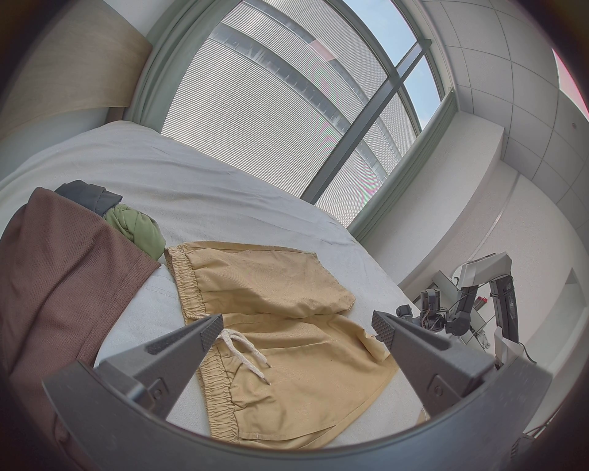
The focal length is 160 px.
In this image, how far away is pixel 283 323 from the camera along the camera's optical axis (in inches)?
10.54

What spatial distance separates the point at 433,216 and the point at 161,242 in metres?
2.337

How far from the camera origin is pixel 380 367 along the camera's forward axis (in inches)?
11.58

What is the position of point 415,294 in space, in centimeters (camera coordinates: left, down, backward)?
(-179.0, 86.7, -191.3)

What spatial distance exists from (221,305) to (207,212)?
29.0cm

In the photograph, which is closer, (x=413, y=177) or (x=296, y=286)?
(x=296, y=286)

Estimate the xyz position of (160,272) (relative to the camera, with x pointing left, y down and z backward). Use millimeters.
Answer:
(197, 54, -188)

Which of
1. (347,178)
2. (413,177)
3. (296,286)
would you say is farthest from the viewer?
(413,177)

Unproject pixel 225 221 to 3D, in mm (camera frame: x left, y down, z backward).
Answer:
(196, -42, -432)

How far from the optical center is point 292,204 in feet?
3.467

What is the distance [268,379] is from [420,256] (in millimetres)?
2096

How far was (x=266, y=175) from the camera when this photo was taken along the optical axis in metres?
1.291

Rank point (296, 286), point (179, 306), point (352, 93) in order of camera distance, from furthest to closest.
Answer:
point (352, 93)
point (296, 286)
point (179, 306)

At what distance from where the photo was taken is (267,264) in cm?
36.7

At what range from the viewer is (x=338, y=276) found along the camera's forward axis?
582mm

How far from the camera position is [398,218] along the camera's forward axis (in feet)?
6.054

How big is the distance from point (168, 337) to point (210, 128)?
1242 mm

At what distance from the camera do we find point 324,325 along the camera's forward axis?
1.098ft

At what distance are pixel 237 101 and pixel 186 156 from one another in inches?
22.66

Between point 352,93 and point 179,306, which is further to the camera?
point 352,93

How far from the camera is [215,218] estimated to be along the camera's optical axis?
41.3 cm

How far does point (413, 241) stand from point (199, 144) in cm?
236.5

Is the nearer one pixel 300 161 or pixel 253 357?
pixel 253 357
